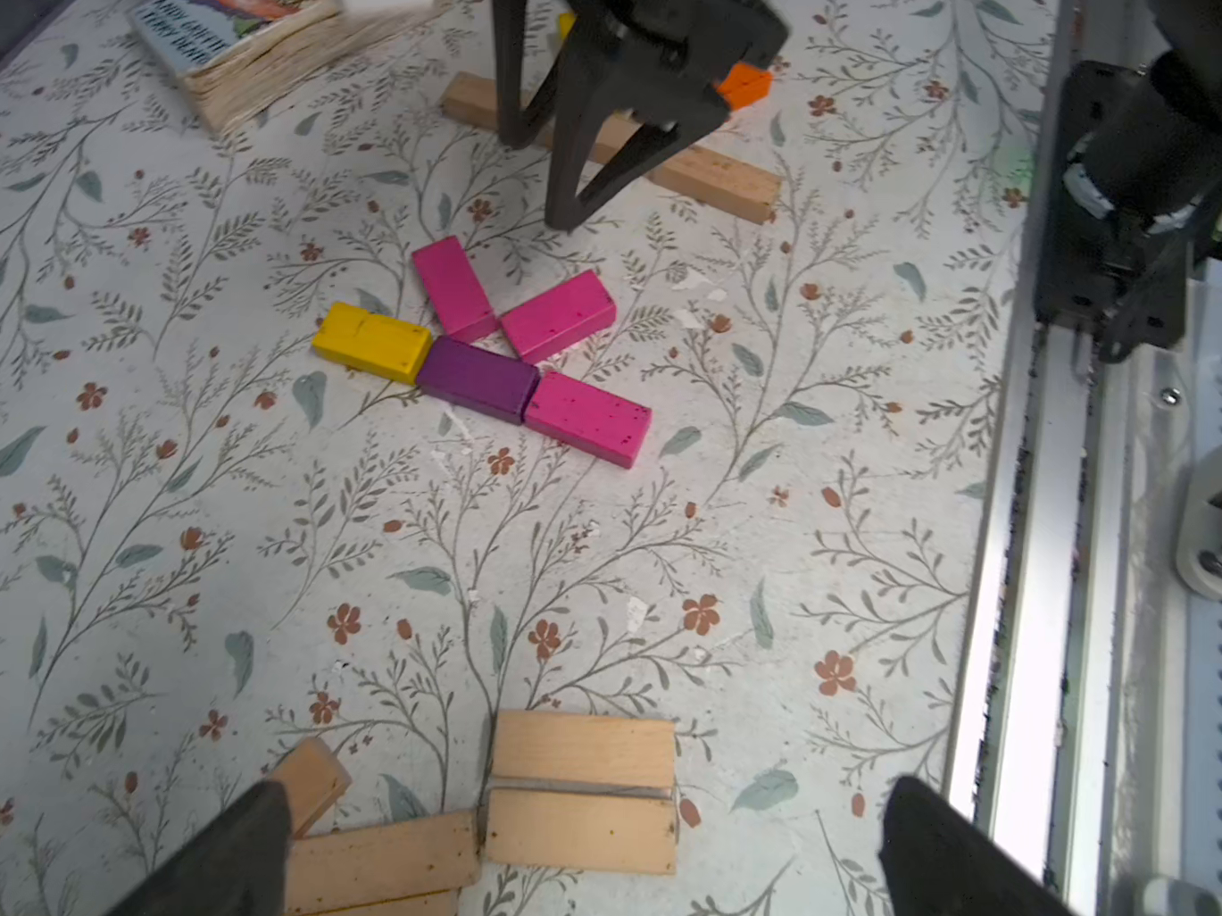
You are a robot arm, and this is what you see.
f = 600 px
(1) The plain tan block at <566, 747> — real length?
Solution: 7.4 cm
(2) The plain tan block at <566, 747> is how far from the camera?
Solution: 25.0 cm
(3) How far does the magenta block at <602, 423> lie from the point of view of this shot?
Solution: 30.2 cm
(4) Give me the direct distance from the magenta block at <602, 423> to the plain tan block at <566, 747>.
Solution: 14.1 cm
